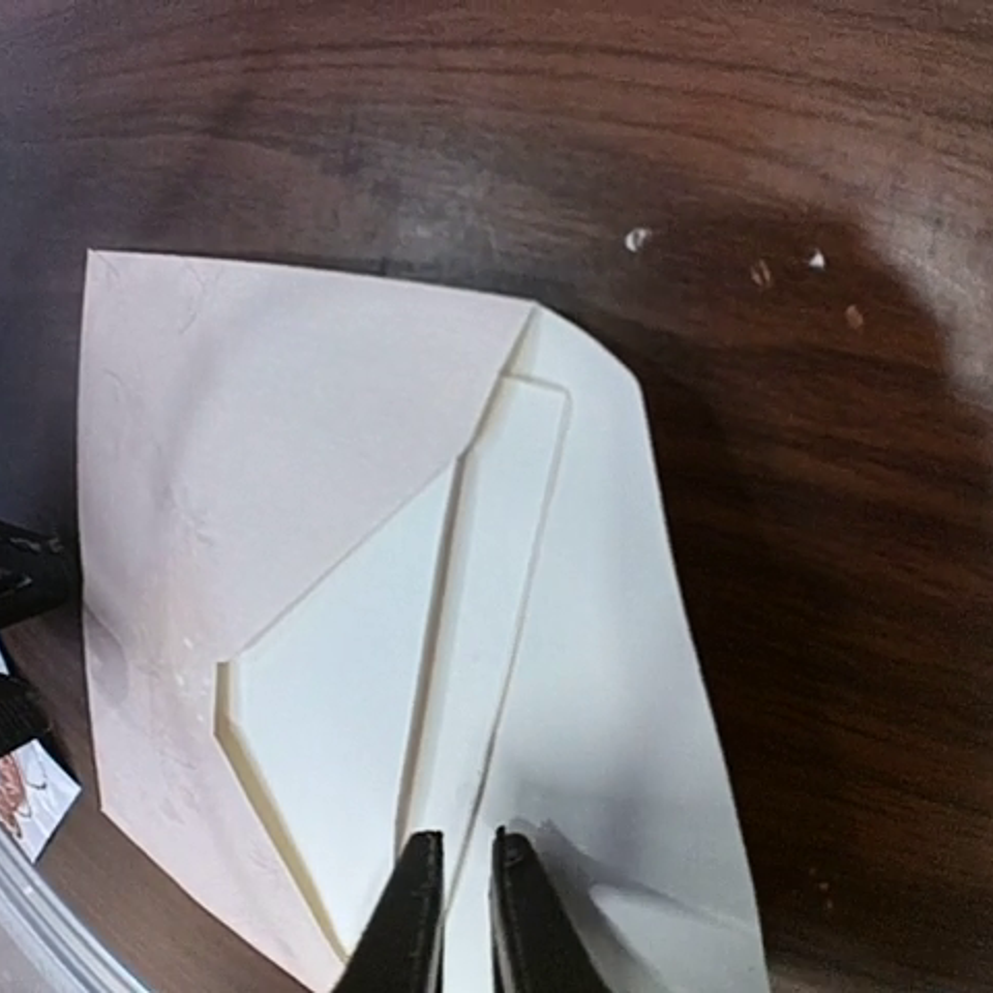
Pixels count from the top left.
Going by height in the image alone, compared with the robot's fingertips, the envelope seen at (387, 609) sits higher.
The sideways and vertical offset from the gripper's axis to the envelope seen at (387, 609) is 1 cm left and 3 cm up.
